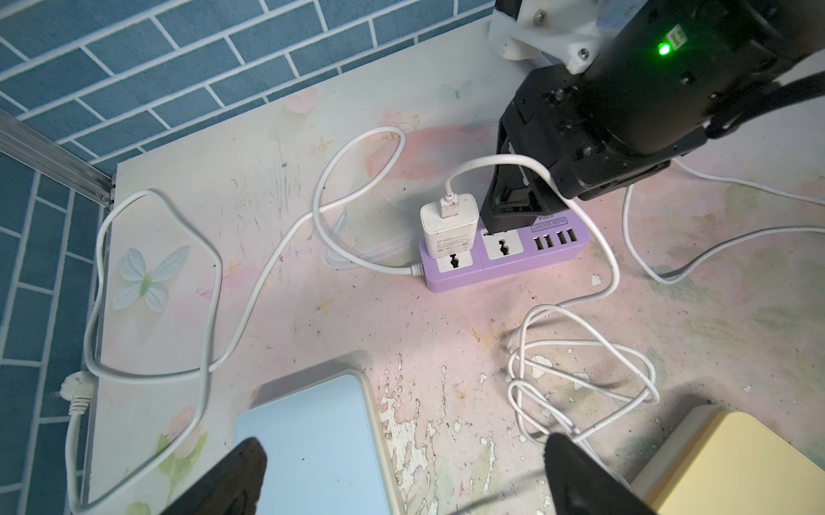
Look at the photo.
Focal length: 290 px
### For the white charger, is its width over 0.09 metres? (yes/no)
no

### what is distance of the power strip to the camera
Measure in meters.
Its depth is about 0.275 metres.

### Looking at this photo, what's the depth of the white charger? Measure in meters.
It's about 0.233 metres away.

